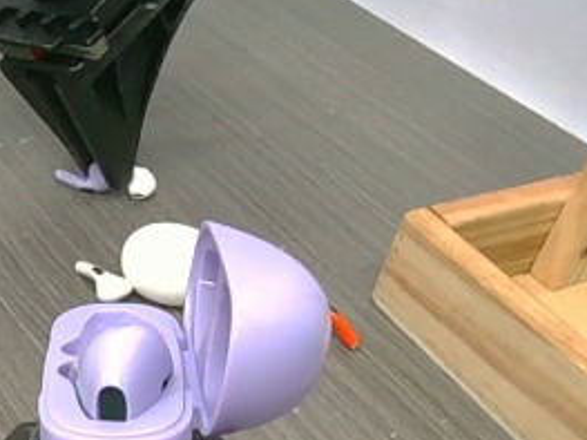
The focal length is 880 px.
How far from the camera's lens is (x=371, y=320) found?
1.419 feet

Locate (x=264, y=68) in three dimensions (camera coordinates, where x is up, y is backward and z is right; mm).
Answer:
(107, -649, -23)

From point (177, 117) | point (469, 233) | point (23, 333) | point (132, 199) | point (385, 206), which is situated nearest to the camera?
point (23, 333)

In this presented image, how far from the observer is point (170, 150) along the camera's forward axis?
1.718ft

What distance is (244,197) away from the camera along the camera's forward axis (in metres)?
0.498

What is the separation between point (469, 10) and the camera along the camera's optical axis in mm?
750

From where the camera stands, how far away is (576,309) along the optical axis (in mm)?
474

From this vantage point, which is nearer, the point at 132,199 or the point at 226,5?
the point at 132,199

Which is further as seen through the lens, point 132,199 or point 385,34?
point 385,34

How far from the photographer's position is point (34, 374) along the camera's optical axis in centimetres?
34.7

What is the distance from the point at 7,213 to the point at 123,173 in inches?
2.56

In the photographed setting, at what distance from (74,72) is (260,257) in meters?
0.306

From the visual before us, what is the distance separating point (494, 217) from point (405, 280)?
53 millimetres

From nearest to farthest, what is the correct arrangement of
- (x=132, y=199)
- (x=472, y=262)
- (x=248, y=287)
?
(x=248, y=287)
(x=472, y=262)
(x=132, y=199)

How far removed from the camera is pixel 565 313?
1.540 ft

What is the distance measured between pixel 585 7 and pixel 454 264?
34.9 cm

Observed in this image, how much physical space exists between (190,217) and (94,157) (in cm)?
6.0

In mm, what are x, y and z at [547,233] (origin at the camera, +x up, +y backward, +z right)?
(-8, -476, 126)

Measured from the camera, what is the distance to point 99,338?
0.114m

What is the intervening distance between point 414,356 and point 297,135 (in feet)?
0.662

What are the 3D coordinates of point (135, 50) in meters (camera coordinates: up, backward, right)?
(0.083, -0.440, -0.079)

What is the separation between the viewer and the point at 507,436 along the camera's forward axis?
388mm

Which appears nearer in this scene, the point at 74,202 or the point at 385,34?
the point at 74,202
